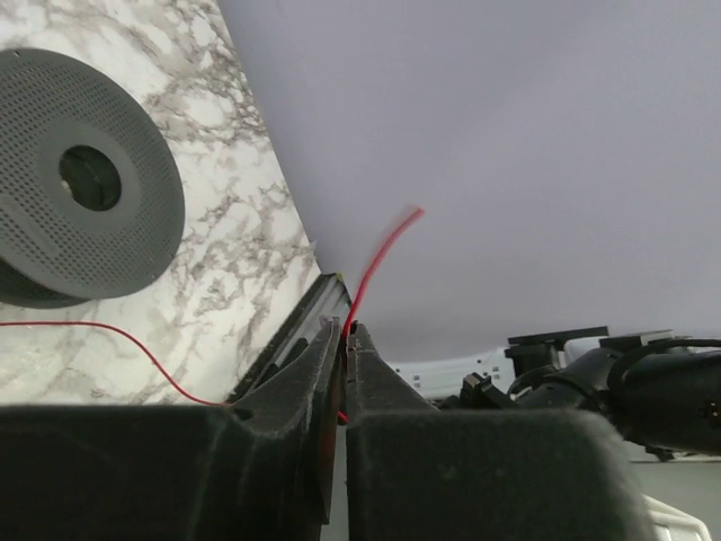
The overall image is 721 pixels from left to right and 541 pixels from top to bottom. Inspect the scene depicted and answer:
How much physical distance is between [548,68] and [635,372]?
52.6cm

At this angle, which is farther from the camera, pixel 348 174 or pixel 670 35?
pixel 348 174

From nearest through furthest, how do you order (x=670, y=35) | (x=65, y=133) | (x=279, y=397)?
1. (x=279, y=397)
2. (x=65, y=133)
3. (x=670, y=35)

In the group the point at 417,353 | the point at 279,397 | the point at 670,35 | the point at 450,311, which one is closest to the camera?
the point at 279,397

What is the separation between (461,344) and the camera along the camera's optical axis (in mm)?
914

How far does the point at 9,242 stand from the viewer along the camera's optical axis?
29.2cm

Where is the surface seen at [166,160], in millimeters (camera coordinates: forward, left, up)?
(436, 196, 115)

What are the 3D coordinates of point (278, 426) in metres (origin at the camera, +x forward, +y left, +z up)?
(0.064, 0.012, -0.022)

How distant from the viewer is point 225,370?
1.858ft

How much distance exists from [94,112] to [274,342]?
403mm

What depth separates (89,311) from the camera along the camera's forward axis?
0.41 metres

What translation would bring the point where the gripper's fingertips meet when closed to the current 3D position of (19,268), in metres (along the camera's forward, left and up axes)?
(0.146, 0.227, 0.024)

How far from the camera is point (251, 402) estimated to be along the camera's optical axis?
0.265 feet

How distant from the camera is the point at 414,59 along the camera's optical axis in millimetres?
689

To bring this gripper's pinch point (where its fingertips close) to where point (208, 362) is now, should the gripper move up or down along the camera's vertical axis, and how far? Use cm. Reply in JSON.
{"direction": "down", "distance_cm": 8.7}

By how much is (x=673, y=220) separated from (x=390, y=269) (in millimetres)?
483

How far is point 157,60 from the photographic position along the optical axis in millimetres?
537

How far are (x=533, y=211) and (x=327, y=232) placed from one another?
38.1 cm

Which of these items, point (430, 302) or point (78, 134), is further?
point (430, 302)

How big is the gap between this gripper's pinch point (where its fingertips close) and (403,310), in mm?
767

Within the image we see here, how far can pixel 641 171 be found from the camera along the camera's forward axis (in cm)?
67.8

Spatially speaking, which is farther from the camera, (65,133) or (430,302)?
(430,302)

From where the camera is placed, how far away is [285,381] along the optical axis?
0.09m

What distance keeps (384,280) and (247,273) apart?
0.32 meters

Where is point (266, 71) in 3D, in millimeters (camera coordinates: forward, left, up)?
(751, 166, 350)

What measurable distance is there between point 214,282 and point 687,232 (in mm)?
735

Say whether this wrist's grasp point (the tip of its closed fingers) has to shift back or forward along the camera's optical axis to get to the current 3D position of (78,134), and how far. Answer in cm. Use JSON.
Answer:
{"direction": "forward", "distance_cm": 20.3}
